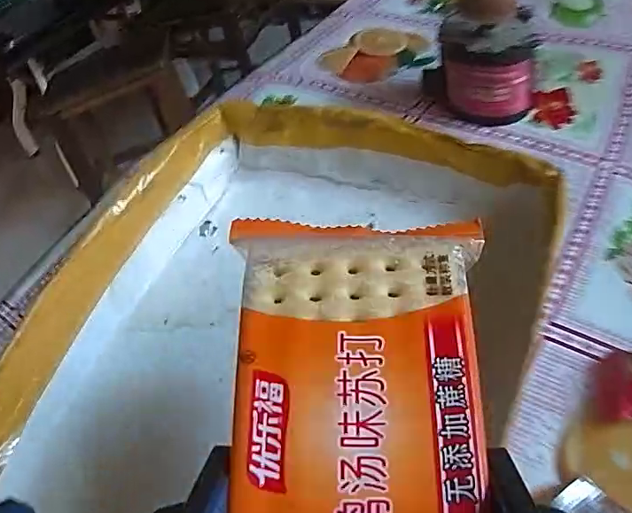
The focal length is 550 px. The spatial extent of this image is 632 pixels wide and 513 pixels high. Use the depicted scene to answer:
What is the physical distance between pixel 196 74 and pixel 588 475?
202.8cm

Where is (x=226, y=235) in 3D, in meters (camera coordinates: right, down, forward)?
(-0.046, -0.011, 0.280)

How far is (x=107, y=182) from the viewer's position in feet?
4.993

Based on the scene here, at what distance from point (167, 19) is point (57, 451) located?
148.7 cm

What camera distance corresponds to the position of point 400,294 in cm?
12.8

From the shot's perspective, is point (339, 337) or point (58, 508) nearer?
point (339, 337)

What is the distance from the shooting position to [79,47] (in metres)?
1.706

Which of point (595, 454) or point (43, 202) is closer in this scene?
point (595, 454)

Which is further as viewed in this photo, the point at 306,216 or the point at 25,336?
the point at 306,216

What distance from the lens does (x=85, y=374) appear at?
23.7cm

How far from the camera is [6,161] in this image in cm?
212.3

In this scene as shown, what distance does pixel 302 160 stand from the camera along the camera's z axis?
29.1cm

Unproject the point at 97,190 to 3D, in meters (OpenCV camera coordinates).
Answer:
(-0.629, -0.201, 1.481)

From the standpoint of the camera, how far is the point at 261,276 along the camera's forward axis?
13.4 centimetres

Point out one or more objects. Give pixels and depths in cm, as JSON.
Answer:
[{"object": "orange cracker pack", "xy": [358, 429], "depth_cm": 10.7}]

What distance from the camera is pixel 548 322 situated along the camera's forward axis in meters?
0.213

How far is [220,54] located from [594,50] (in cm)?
167.0

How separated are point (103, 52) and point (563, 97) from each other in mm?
1452
